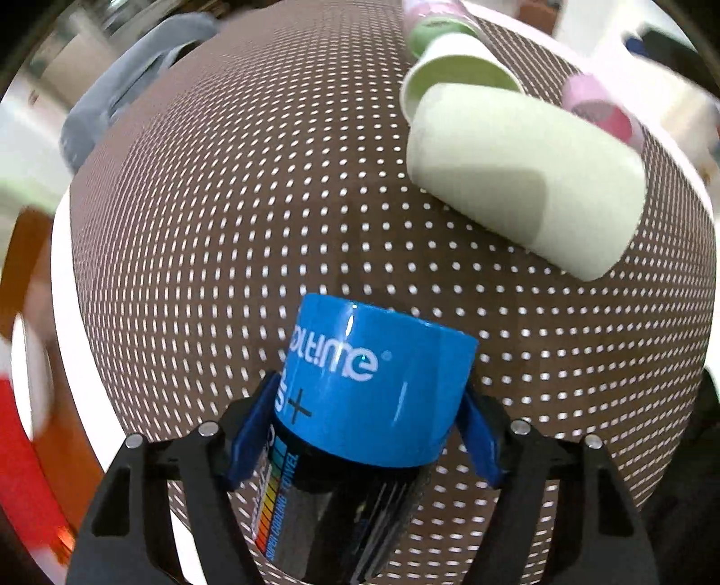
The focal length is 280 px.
Q1. How far away from the viewer does the surface at column 576, row 399 sit, in inches? No need to be exact. Don't use digits.
A1. four inches

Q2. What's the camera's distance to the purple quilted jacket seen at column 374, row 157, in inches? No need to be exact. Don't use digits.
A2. not in frame

